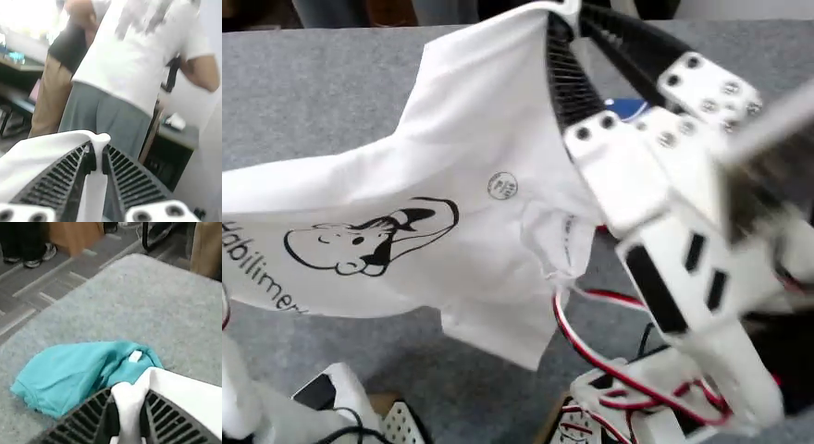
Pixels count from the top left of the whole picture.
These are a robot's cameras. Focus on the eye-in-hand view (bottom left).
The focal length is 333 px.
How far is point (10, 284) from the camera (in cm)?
191.4
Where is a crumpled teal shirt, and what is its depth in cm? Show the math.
Pixel: (80, 371)
Edge pixels: (20, 397), (137, 343)
Size in pixels = sqrt((137 - 20)^2 + (397 - 343)^2) = 129 px
Physical size: about 17.8 cm
Depth = focal length * physical size / size in pixels = 333 * 17.8 / 129 = 45.9 cm
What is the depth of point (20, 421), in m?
0.455
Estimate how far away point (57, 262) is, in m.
2.025
